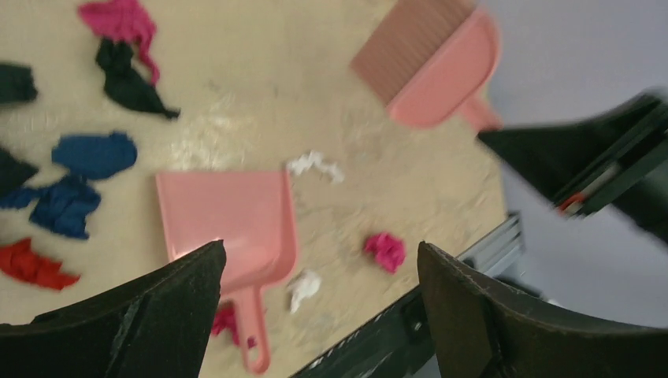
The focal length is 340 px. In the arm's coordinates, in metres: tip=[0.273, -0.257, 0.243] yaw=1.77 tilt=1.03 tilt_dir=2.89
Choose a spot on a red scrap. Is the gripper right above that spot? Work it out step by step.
Red scrap: pixel (31, 268)
Spot straight below the gripper: (191, 223)
Offset right in the picture ~ -0.117 m
Offset up in the picture ~ -0.029 m
Picture right, in the arm's axes = (cos(yaw), sin(yaw)) = (cos(1.77), sin(1.77)) = (-0.198, 0.980)
Picture up, in the arm's axes = (-sin(yaw), cos(yaw)) = (-0.980, -0.198)
Move = offset right * picture right + offset up * picture up = -0.117 * (-0.198, 0.980) + (-0.029) * (-0.980, -0.198) = (0.052, -0.109) m
Target = tip + move = (0.273, -0.257) + (0.052, -0.109) = (0.325, -0.366) m
Length of the move = sqrt(0.052**2 + (-0.109)**2) = 0.121 m
Lined up (within 0.02 m)? 0.121 >= 0.02, so no
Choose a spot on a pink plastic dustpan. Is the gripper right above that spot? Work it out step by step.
Pink plastic dustpan: pixel (230, 206)
Spot straight below the gripper: (191, 223)
Offset right in the picture ~ 0.039 m
Offset up in the picture ~ 0.018 m
Picture right, in the arm's axes = (cos(yaw), sin(yaw)) = (cos(1.77), sin(1.77)) = (-0.198, 0.980)
Picture up, in the arm's axes = (-sin(yaw), cos(yaw)) = (-0.980, -0.198)
Move = offset right * picture right + offset up * picture up = 0.039 * (-0.198, 0.980) + 0.018 * (-0.980, -0.198) = (-0.025, 0.035) m
Target = tip + move = (0.273, -0.257) + (-0.025, 0.035) = (0.248, -0.222) m
Length of the move = sqrt((-0.025)**2 + 0.035**2) = 0.043 m
Lined up (within 0.02 m)? 0.043 >= 0.02, so no
